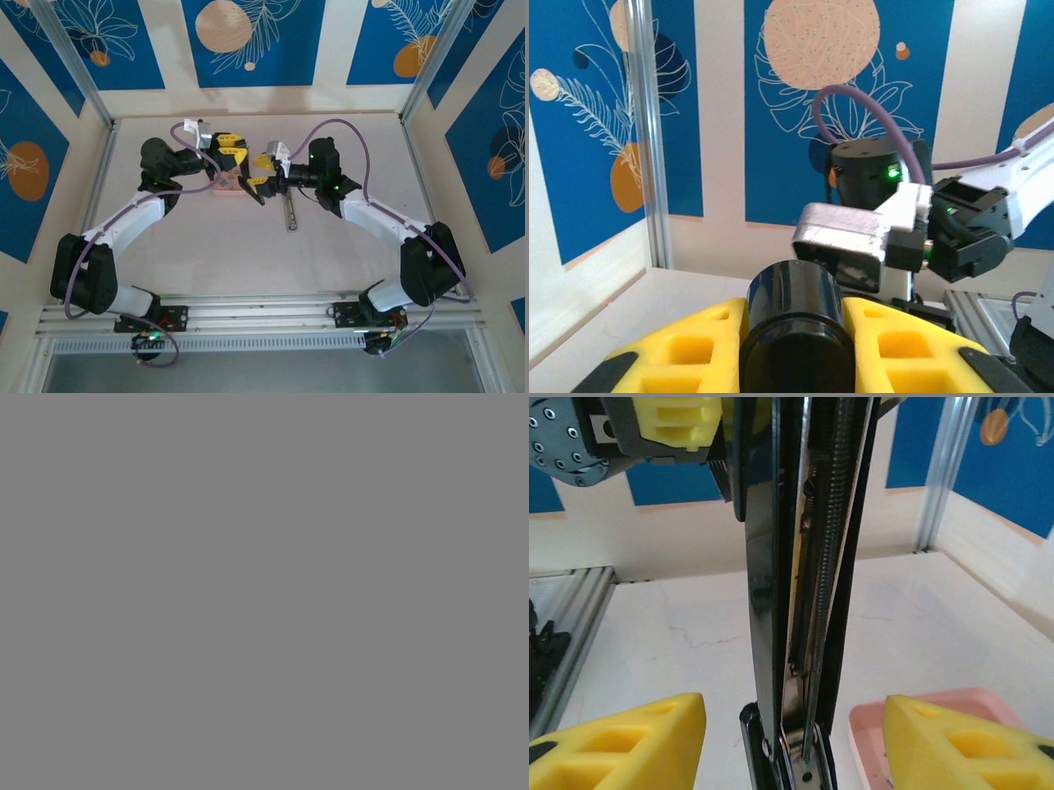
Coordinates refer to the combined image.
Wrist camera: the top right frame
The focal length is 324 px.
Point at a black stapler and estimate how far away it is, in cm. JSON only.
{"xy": [791, 319], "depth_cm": 6.8}
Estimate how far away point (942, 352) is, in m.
0.063
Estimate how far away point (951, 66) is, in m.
0.635
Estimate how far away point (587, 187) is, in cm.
62.1
